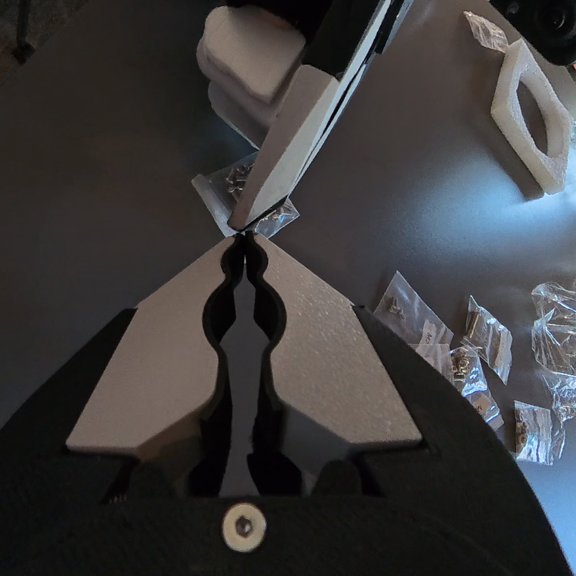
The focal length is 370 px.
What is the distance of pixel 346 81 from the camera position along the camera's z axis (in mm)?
135

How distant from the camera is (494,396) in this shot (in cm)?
28.5

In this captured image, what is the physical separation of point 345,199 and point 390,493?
0.596 feet

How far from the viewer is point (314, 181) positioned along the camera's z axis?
8.18 inches

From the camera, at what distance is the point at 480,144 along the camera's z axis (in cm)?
33.3

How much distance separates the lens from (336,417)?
7.1 centimetres

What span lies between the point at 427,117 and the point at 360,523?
300 millimetres

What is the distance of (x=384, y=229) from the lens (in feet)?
0.781

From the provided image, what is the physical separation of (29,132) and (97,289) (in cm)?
6.2

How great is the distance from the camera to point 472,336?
0.275 m

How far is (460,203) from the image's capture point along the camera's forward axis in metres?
0.297

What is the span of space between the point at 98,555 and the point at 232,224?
0.381 ft

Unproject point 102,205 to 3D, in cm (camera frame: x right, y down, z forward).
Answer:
(-7.3, -3.3, 13.6)

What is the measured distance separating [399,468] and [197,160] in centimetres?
14.6

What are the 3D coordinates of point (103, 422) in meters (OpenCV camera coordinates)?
(-0.034, 0.024, 0.066)

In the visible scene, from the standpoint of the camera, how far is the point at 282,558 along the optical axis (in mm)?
49

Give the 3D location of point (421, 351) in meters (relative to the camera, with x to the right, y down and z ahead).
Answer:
(0.078, 0.037, 0.236)
